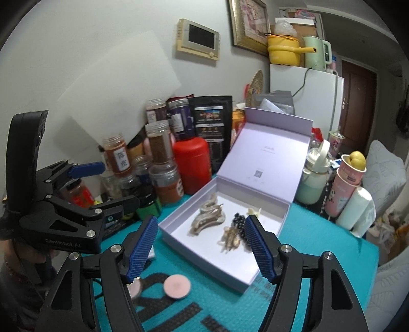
**Relative to the camera, is pixel (x=136, y=255) farther off than the round pink compact at (x=177, y=285)? Reply YES or NO.**
NO.

**How far from the camera would you say the open lilac gift box at (x=179, y=245) is?**
Roughly 29 cm.

**what's the gap in depth from the black beaded clip at (x=239, y=220) to the red canister at (x=193, y=164)**
Roughly 7 cm.

**Give me the difference in range between pixel (x=216, y=89) and the gold clip at (x=230, y=239), the first being farther.**
Roughly 35 cm.

**how far away is the round pink compact at (x=177, y=285) from the open lilac gift box at (x=179, y=245)**
Roughly 8 cm.

**How long would a straight line from the black beaded clip at (x=239, y=220) to pixel (x=139, y=237) be?**
Roughly 30 cm.

